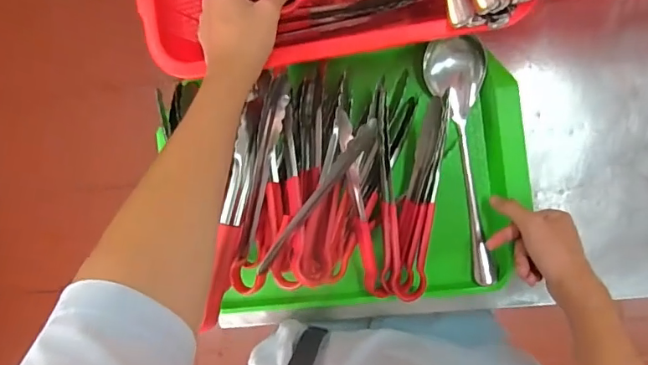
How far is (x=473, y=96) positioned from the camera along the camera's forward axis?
0.545 meters

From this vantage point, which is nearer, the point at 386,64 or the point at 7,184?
the point at 386,64

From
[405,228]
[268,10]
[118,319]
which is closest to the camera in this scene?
[118,319]

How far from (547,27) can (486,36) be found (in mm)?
70

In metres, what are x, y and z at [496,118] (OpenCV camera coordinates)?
(0.193, -0.072, 0.537)

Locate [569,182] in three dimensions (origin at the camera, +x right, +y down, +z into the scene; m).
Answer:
(0.289, 0.000, 0.564)

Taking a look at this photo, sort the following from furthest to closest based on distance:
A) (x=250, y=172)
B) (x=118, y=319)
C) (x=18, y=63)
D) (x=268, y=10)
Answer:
(x=18, y=63) > (x=250, y=172) > (x=268, y=10) > (x=118, y=319)

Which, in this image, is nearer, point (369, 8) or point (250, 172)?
point (250, 172)

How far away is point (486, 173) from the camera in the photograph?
557 millimetres

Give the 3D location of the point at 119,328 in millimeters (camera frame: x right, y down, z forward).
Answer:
(-113, 81, 265)

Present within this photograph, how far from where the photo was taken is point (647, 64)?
1.754 ft

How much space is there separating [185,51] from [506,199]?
0.392m

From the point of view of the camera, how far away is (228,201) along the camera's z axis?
483 mm

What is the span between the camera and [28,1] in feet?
6.429

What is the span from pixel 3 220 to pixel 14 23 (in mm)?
815

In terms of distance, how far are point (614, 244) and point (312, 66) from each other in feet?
1.311

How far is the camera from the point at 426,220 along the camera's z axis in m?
0.521

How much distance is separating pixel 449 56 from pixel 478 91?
59 mm

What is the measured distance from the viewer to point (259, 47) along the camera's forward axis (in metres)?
0.438

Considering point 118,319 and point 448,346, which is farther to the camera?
point 448,346

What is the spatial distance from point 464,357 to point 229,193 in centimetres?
30.4

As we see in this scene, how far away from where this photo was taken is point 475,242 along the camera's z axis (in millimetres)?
567

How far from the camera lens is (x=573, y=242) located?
0.485 m
